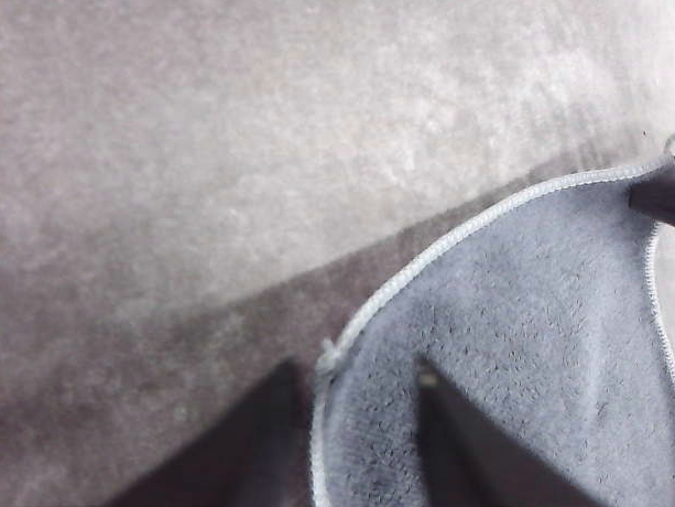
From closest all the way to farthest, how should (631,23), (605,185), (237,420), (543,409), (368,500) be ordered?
(237,420)
(368,500)
(543,409)
(605,185)
(631,23)

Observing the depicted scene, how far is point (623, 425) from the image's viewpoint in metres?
0.246

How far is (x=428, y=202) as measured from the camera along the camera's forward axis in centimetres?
18.7

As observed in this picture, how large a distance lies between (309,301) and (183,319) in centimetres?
3.8

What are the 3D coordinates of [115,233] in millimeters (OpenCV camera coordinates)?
(-52, -5, 119)

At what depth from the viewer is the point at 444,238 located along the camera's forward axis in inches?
6.96

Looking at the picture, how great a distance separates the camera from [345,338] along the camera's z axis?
0.149 meters

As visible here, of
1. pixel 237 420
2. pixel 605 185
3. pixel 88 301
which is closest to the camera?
pixel 237 420

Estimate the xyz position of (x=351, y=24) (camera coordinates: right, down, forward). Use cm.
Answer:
(0.5, -8.1, 17.7)

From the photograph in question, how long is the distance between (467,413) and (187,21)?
0.122 meters

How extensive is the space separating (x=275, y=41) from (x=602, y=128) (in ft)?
0.730

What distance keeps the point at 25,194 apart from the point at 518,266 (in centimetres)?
17.7

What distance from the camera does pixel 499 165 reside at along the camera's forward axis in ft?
0.721

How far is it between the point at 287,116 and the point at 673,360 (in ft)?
0.904

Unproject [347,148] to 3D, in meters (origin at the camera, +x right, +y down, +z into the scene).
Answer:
(0.003, -0.035, 0.166)

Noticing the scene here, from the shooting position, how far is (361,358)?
5.89 inches

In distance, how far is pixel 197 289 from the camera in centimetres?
12.8

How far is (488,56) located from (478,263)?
101 millimetres

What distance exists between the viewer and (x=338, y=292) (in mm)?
155

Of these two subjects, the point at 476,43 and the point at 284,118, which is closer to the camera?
the point at 284,118

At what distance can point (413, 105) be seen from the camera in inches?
7.49

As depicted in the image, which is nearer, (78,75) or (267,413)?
(267,413)

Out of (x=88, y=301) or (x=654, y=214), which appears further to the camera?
(x=654, y=214)
